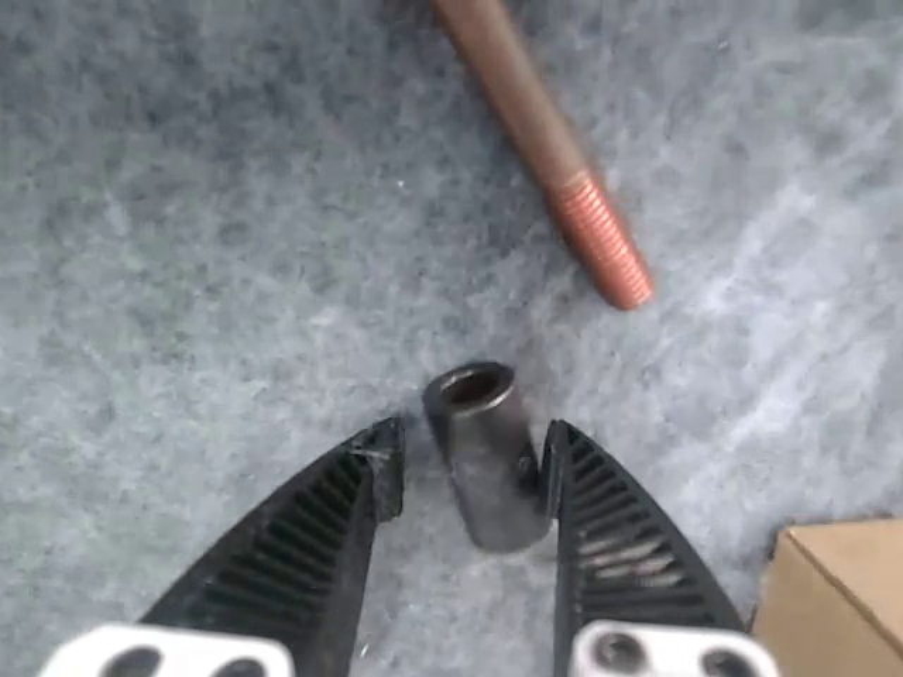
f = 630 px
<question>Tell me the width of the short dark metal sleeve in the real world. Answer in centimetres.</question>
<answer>Something like 1.8 cm.</answer>
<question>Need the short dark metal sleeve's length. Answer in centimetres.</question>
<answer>It comes to about 3.9 cm.</answer>
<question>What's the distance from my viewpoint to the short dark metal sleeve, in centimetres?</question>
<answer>Maybe 12.0 cm.</answer>
